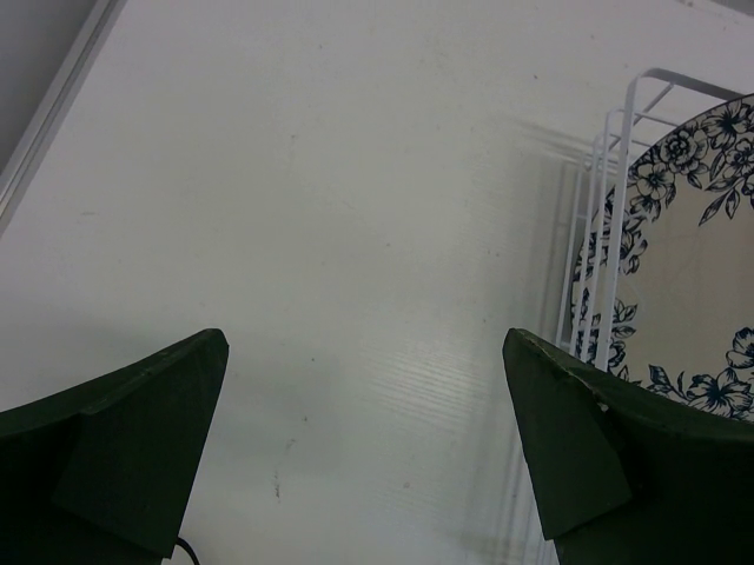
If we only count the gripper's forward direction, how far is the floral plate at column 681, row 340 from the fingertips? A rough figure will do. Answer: ~7 centimetres
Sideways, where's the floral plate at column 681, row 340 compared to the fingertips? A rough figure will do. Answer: right: 20 centimetres
